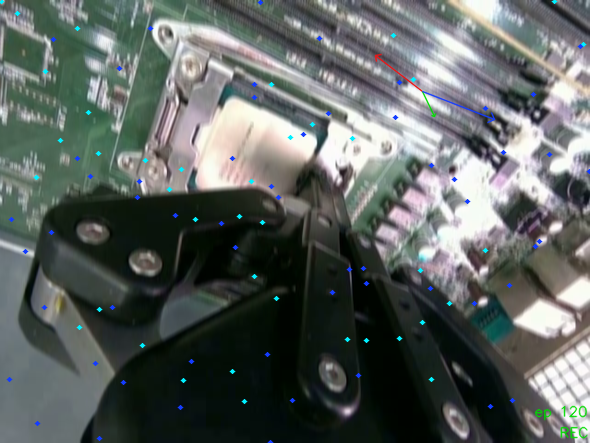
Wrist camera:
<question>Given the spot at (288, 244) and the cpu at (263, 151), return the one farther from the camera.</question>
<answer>Of the spot at (288, 244) and the cpu at (263, 151), the one sitting further away is the cpu at (263, 151).</answer>
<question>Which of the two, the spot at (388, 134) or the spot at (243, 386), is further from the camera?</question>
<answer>Of the spot at (388, 134) and the spot at (243, 386), the one farther from the camera is the spot at (388, 134).</answer>
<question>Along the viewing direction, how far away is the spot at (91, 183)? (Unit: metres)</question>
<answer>By my estimate, the spot at (91, 183) is 0.163 m from the camera.</answer>
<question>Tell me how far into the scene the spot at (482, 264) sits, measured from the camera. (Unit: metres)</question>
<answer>In camera coordinates, the spot at (482, 264) has a depth of 0.176 m.</answer>
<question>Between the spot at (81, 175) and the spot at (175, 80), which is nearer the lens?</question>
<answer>When the spot at (175, 80) and the spot at (81, 175) are compared by distance to the camera, the closer is the spot at (175, 80).</answer>
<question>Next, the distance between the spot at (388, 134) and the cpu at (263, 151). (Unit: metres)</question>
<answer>The estimated distance from the cpu at (263, 151) to the spot at (388, 134) is 0.051 m.</answer>
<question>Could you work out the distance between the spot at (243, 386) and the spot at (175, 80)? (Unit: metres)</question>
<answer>The distance separating the spot at (243, 386) and the spot at (175, 80) is roughly 0.113 m.</answer>
